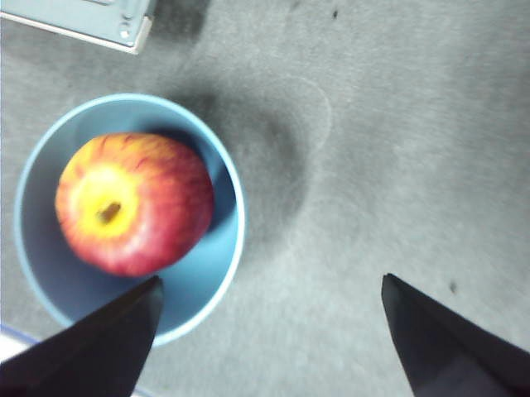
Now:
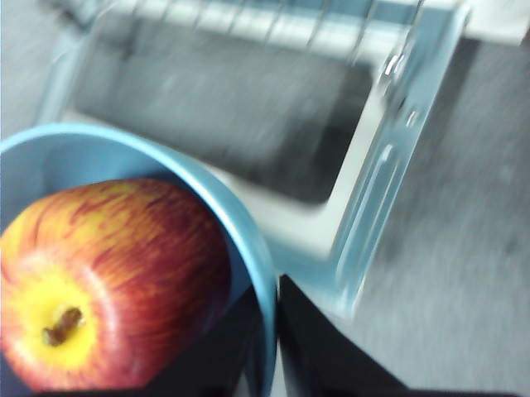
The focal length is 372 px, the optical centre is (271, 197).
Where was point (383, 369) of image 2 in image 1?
on the gripper
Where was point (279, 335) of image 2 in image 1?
on the gripper
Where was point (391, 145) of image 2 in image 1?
out of view
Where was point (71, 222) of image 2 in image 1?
moved
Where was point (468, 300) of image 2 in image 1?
[263, 60]
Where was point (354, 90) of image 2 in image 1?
out of view
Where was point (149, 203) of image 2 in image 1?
moved
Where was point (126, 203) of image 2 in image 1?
moved
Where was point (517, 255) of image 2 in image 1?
[302, 11]
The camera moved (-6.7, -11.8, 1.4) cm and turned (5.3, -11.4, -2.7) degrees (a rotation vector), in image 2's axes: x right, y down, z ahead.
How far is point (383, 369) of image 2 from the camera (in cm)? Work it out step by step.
Same point in image 1: it moves with the camera, so can't triangulate
Depth ≈ 7.1 cm
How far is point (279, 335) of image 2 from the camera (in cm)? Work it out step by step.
Same point in image 1: it moves with the camera, so can't triangulate
Depth ≈ 10.5 cm
